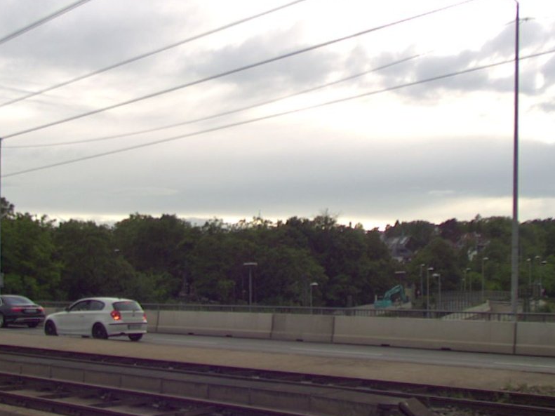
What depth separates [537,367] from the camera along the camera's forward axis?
18.6 meters

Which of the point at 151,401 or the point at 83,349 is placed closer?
the point at 151,401

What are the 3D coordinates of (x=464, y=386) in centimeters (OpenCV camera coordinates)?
(334, 313, 1264)

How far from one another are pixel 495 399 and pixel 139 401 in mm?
5574

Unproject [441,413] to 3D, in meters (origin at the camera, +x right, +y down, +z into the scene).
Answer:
(2.28, 2.79, 9.76)

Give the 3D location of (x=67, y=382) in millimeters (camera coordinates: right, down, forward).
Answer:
(-3817, 3074, 12212)

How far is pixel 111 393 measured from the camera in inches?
453

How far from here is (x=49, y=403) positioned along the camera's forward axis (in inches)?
438

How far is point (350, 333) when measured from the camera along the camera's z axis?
23.3 meters

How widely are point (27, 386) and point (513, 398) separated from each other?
821 centimetres

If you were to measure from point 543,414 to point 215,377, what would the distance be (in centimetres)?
643

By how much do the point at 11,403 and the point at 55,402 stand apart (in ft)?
2.44

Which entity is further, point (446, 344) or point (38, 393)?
point (446, 344)

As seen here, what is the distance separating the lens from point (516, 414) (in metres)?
10.5

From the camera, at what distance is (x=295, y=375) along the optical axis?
47.6ft

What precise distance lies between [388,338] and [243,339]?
590 cm

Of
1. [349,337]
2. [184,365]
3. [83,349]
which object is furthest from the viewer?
[349,337]

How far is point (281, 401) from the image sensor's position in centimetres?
947

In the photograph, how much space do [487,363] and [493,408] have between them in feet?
32.1

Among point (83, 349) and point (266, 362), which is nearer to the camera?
point (266, 362)

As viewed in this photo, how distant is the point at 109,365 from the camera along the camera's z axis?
1621 cm

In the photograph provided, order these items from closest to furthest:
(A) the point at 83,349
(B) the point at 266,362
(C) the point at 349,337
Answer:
(B) the point at 266,362 < (A) the point at 83,349 < (C) the point at 349,337

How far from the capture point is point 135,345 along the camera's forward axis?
68.3 ft
